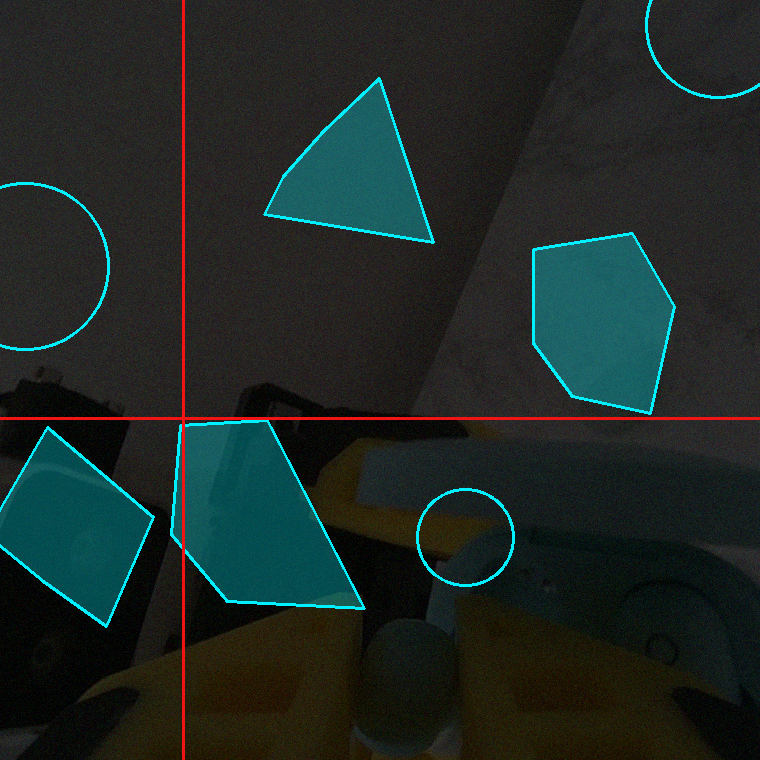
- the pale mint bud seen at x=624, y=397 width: 7.0 centimetres
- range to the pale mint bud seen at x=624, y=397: 47.2 centimetres
